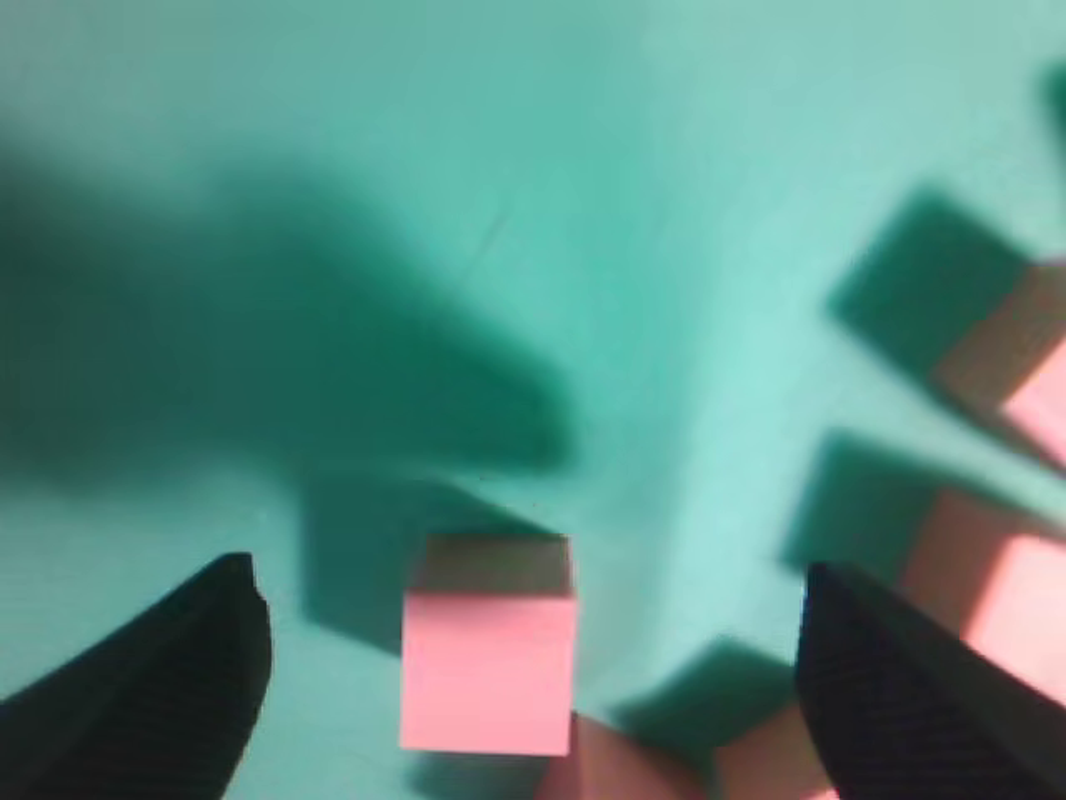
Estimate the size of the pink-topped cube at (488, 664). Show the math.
Real span ~ 4.1 cm
Edge pixels: (486, 751), (492, 536)
Span in pixels = sqrt((492 - 486)**2 + (751 - 536)**2) = 215 px
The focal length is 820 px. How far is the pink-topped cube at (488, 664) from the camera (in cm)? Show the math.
Depth = focal length * real span / span in pixels = 820 * 4.1 / 215 = 15.6 cm
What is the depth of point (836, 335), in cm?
16.5
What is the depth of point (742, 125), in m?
0.158
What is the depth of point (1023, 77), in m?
0.155
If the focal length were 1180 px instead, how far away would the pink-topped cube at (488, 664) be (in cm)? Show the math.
Depth = focal length * real span / span in pixels = 1180 * 4.1 / 215 = 22.5 cm
